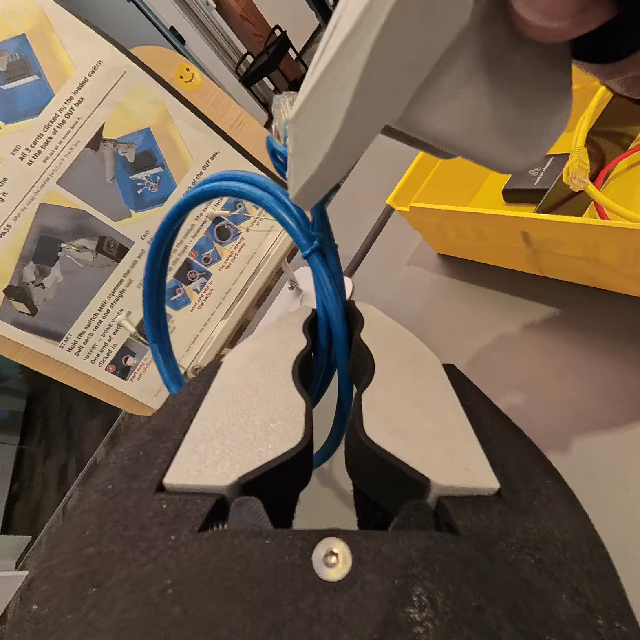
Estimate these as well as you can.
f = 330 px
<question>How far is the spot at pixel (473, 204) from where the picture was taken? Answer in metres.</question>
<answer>0.408</answer>
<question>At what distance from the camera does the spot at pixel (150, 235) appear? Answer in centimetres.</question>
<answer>35.2</answer>
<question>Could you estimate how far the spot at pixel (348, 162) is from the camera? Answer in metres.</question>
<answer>0.080</answer>
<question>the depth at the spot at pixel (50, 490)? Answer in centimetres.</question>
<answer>287.7</answer>
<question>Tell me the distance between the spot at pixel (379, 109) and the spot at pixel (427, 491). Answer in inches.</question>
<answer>3.1</answer>
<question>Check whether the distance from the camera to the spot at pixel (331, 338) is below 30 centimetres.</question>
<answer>yep</answer>
